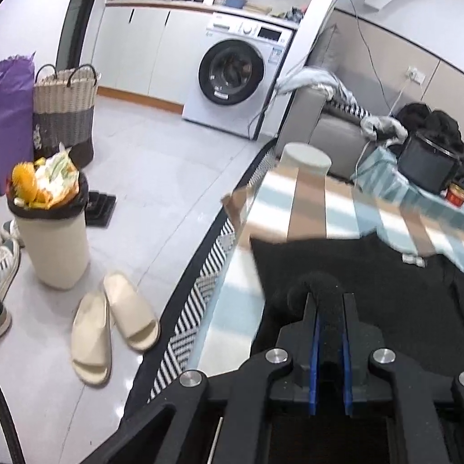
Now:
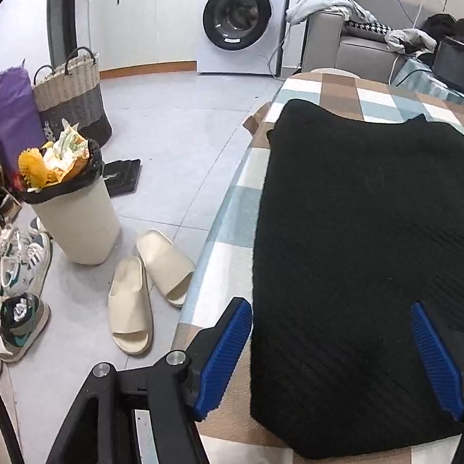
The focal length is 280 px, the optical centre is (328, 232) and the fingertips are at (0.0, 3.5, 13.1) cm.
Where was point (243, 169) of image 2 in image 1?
[228, 266]
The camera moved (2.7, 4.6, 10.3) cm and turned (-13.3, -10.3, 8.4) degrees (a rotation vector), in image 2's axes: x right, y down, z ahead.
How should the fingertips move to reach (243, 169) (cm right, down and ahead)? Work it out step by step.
In image 1: (228, 266)
Lens distortion: too large to triangulate
Depth by eye ≈ 29.4 cm
Right of the camera ≈ -9.5 cm
Down from the camera ≈ -7.0 cm
Offset = (right, down, depth) - fingertips = (-9.5, -7.0, 29.4) - (0.0, 3.5, 13.1) = (-9.5, -10.5, 16.3) cm
Would closing now pinch that exact spot? no
